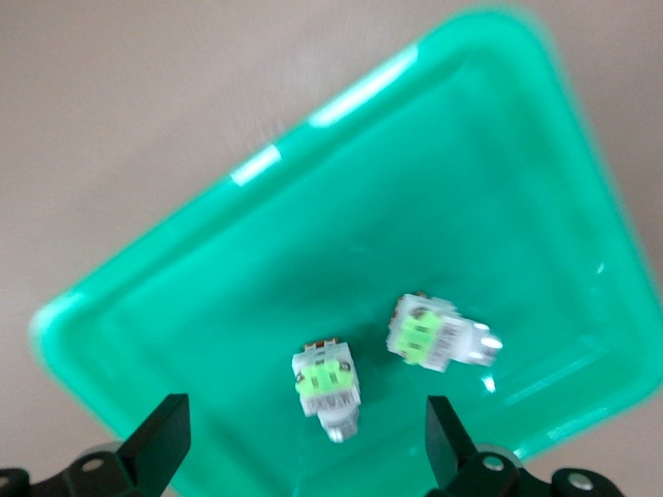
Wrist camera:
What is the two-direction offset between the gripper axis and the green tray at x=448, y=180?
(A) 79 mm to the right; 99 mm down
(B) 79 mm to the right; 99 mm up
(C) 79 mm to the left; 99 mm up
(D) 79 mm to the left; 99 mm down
(B)

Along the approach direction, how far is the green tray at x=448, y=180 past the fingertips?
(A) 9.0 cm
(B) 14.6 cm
(A)

